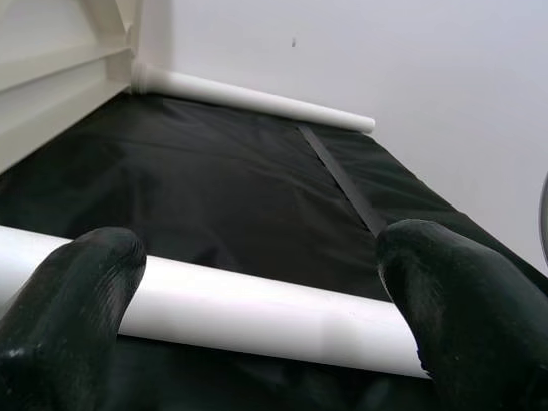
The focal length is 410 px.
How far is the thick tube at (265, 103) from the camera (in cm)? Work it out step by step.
Actual size ≈ 37.0 cm
Opposite edges: (132, 76), (374, 125)
Size in the image = sqrt((374 - 132)^2 + (125 - 76)^2) = 247 px
Distance from the camera = focal length * actual size / size in the image = 410 * 37.0 / 247 = 61.4 cm
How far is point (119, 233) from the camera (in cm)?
8.9
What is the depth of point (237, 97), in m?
0.60
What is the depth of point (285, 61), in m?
0.60
